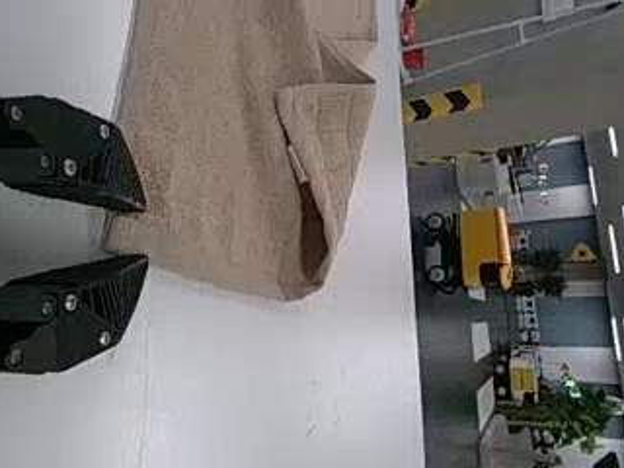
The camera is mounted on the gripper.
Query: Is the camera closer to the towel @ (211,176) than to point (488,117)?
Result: yes
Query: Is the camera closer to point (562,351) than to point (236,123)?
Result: no
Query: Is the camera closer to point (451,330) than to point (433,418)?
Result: no
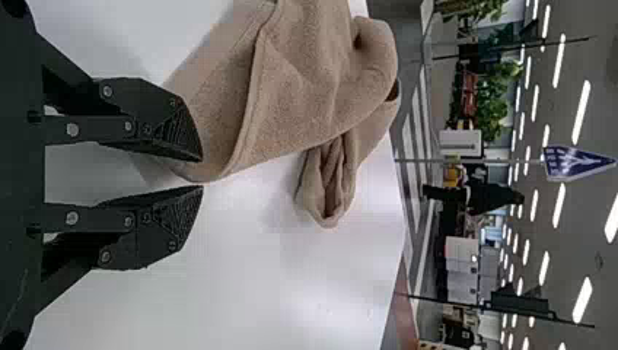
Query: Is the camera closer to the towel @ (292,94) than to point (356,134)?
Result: yes
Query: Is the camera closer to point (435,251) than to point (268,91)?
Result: no
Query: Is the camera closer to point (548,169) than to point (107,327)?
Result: no
